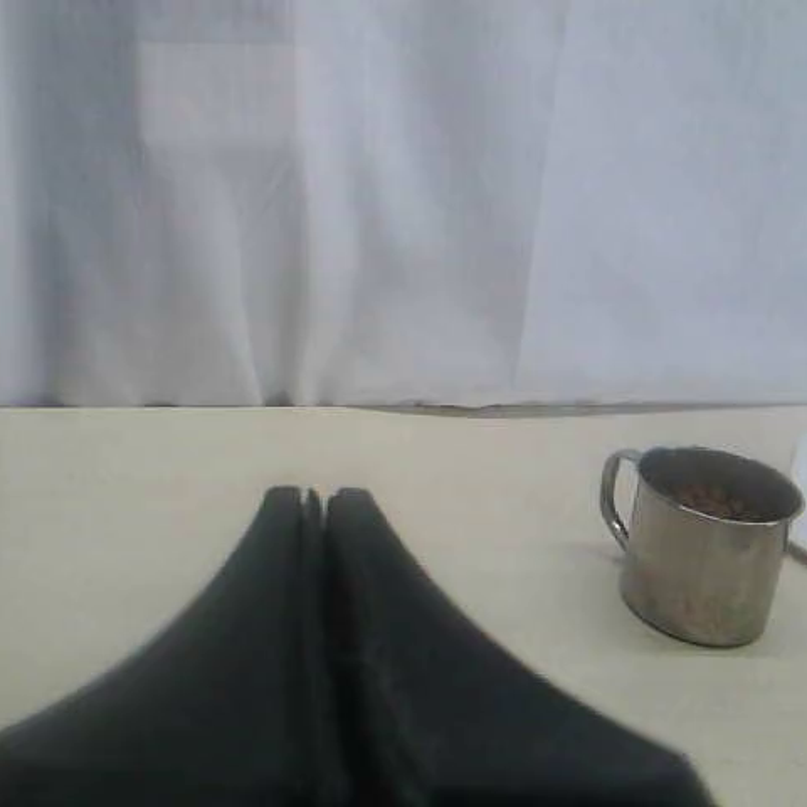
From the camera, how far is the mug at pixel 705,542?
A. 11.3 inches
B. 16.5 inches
B
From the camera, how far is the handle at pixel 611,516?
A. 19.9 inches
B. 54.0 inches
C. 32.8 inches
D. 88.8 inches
A
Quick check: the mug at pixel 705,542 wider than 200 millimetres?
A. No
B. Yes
A
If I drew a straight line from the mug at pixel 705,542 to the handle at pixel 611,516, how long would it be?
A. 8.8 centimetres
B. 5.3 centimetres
A
